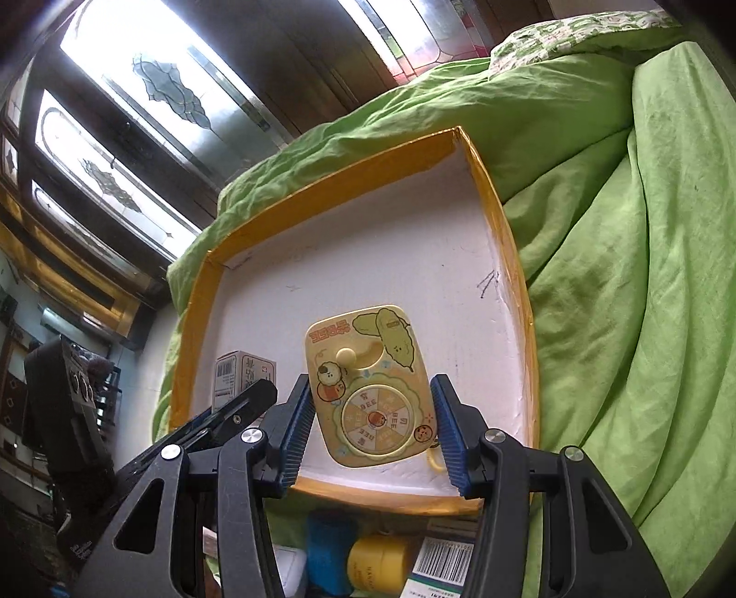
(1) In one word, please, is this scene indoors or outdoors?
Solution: Indoors
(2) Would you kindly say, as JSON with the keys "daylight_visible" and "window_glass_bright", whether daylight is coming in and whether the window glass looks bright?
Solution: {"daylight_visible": true, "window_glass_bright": true}
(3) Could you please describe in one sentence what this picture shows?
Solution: A gripper with blue-lined jaws is around a cream, cartoon-decorated object over a shallow white tray with yellow-orange sides, which rests on green fabric near glass-panelled doors.
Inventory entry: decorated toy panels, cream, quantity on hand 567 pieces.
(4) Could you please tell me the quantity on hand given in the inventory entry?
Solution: The quantity on hand is 567 pieces.
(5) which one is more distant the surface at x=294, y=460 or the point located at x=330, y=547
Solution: the point located at x=330, y=547
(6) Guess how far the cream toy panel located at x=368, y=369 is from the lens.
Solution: roughly 0.103m
